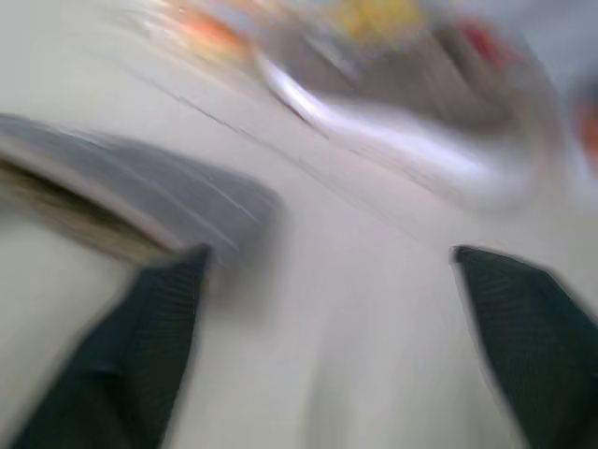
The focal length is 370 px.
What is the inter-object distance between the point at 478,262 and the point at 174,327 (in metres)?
0.074

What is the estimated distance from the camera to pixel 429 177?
35.1cm

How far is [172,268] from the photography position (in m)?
0.079

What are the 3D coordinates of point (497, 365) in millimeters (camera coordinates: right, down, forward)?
(45, 32, 82)

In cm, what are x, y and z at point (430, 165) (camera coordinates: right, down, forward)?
(12.6, -5.5, 34.4)

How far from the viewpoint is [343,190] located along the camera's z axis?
0.326 m

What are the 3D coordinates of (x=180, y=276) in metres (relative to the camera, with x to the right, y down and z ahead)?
(-0.025, 0.012, 0.082)

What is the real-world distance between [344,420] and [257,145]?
0.238m

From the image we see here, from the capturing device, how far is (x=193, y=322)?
0.089m

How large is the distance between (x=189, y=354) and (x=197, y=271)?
0.064 feet

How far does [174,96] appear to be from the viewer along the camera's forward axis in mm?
357

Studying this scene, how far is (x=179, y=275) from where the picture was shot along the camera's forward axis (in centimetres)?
8.1

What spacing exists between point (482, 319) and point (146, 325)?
7.7 cm

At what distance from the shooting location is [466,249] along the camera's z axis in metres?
0.101

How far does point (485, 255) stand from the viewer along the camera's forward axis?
0.091m

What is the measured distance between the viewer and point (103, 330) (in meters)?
0.061

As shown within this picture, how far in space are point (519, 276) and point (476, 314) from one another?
0.022 m
